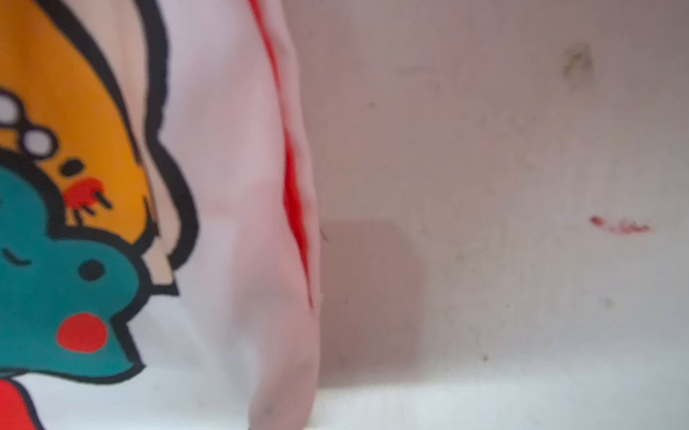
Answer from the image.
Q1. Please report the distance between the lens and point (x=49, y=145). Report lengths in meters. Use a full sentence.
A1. The scene depth at point (x=49, y=145) is 0.061 m.

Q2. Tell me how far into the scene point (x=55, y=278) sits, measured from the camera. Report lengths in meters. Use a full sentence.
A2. Point (x=55, y=278) lies at roughly 0.071 m from the camera.

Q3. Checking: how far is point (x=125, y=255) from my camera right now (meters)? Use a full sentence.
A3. Seen from the camera, point (x=125, y=255) lies at a depth of 0.074 m.

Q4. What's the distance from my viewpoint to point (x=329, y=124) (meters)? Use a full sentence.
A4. From where the picture was taken, point (x=329, y=124) is about 0.076 m away.

